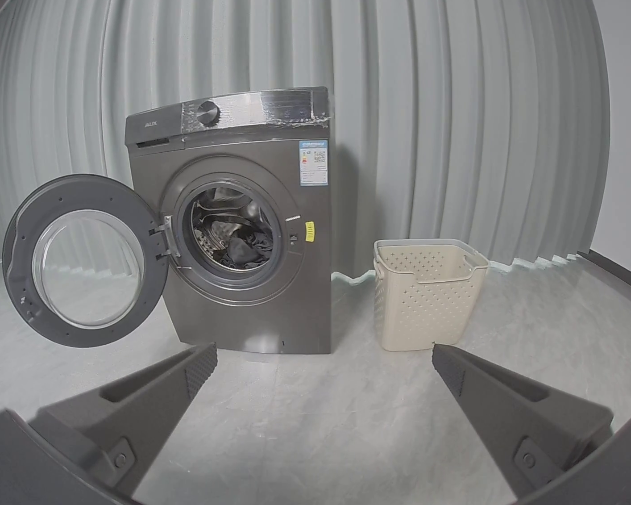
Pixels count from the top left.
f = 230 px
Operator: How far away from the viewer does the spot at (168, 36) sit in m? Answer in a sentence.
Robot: The range from the camera to the spot at (168, 36) is 0.745 meters.
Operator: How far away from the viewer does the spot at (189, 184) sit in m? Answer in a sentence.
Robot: The range from the camera to the spot at (189, 184) is 0.571 meters.
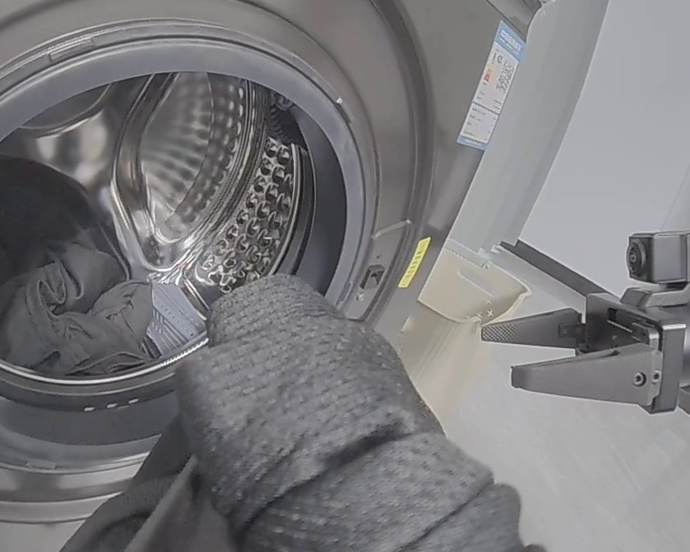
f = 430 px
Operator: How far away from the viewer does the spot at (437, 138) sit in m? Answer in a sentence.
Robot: The range from the camera to the spot at (437, 138) is 0.335 meters.
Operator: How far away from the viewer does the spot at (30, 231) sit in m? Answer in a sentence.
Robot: The range from the camera to the spot at (30, 231) is 0.391 meters.
